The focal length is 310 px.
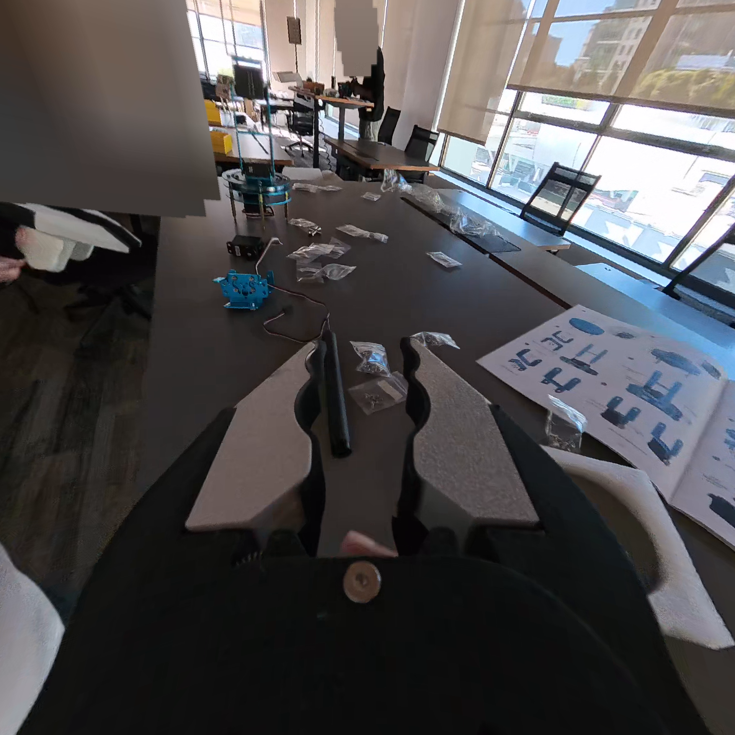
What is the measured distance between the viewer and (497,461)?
0.07 metres

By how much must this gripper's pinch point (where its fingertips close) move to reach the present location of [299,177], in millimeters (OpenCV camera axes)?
(-392, -1095, 1645)

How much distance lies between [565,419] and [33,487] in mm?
1745

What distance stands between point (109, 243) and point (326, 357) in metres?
0.23

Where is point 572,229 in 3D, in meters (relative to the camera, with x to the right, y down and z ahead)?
(2.267, -1.530, 3.410)

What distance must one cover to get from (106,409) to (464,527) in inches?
73.79

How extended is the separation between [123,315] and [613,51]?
4.64 metres

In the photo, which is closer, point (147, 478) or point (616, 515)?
point (147, 478)

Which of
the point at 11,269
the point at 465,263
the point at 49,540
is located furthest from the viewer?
the point at 49,540

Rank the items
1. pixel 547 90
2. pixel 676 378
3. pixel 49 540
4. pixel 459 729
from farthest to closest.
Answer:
pixel 547 90 > pixel 49 540 > pixel 676 378 > pixel 459 729

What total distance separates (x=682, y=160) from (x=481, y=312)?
11.931 feet

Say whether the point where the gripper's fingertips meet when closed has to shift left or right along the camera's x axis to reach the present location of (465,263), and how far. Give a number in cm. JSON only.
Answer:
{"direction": "right", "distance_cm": 18.8}

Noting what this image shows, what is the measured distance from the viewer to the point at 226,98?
3.87m

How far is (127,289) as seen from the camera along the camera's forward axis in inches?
68.19

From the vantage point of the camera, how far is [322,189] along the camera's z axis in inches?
32.66

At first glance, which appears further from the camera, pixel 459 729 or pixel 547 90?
pixel 547 90

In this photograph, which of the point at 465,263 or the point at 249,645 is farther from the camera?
the point at 465,263

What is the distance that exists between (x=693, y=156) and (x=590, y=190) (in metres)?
1.14

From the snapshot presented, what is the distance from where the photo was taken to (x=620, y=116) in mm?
2872

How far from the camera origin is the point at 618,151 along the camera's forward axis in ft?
9.67

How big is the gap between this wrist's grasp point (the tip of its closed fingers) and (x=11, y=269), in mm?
396

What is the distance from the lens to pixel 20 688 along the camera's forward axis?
20.9 centimetres

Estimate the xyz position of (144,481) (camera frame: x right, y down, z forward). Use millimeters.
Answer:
(-161, 82, 222)

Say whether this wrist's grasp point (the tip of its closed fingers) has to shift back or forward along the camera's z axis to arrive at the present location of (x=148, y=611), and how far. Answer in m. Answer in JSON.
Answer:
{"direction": "back", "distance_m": 0.103}

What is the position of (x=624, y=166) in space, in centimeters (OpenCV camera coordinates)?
(243.9, -190.9, 292.6)

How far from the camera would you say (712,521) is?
0.25 m

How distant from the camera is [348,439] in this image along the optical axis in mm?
255
